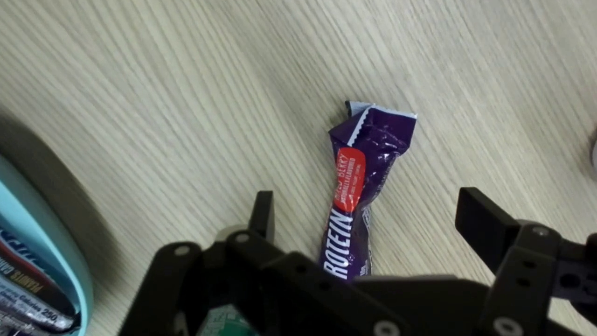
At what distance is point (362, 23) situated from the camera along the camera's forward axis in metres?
0.203

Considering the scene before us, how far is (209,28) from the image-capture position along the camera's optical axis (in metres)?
0.201

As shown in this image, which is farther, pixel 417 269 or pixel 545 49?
pixel 417 269

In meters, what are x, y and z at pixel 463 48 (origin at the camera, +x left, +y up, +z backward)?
(-0.099, 0.073, -0.209)

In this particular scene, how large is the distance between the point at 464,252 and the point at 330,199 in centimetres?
10.9

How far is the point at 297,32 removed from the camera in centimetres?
20.3

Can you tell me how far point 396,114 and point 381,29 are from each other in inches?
2.15

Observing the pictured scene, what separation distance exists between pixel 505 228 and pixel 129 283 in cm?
24.4

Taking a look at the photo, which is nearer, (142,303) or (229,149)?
(142,303)

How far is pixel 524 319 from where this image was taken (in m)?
0.071

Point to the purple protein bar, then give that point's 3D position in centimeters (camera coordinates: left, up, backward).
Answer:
(348, 186), at (-2.8, -1.1, -19.6)

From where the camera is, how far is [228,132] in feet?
0.720

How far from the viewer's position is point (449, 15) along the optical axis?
203mm

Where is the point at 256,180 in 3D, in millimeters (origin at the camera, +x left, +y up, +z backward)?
(29, -8, -230)

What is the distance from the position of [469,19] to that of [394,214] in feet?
0.429

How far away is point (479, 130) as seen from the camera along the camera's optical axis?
22.4cm

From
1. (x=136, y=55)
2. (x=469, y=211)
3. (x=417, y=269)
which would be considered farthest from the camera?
(x=417, y=269)

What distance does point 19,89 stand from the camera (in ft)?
0.683
